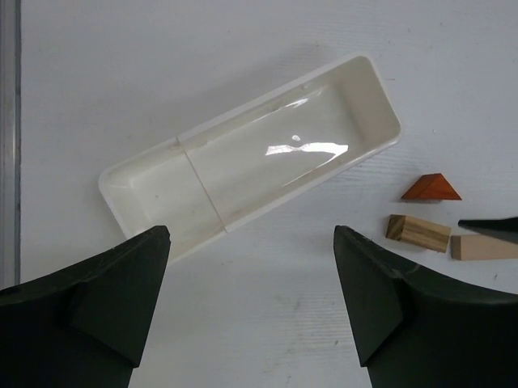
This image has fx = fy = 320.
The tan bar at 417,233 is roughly 2.9cm across.
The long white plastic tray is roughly 9.5cm across.
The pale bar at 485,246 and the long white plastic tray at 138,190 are 40.5cm apart.
